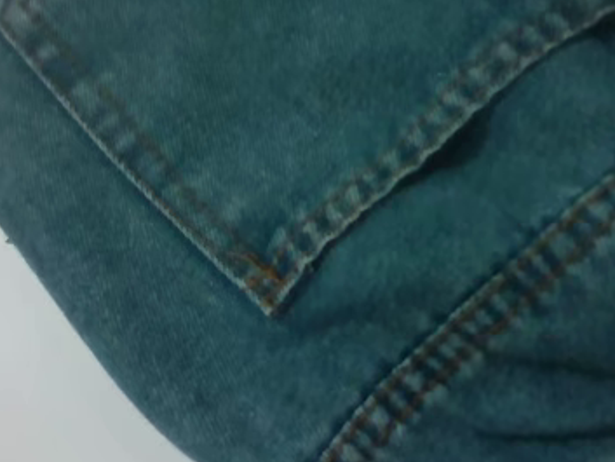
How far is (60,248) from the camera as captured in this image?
0.831ft

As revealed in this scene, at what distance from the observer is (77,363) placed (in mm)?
251

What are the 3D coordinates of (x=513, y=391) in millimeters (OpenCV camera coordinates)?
(41, 32, 209)

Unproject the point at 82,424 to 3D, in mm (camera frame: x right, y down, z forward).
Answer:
(-51, 44, 246)

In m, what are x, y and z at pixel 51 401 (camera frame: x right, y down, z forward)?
(-0.059, 0.039, 0.250)

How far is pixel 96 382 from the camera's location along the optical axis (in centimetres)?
24.8

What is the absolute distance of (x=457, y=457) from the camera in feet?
0.694

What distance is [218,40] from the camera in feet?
0.830

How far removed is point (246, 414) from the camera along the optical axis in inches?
8.87

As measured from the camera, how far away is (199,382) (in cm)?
23.1

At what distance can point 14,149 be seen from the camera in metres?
0.266

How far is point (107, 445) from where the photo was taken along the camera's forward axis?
0.243m

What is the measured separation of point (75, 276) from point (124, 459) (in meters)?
0.043
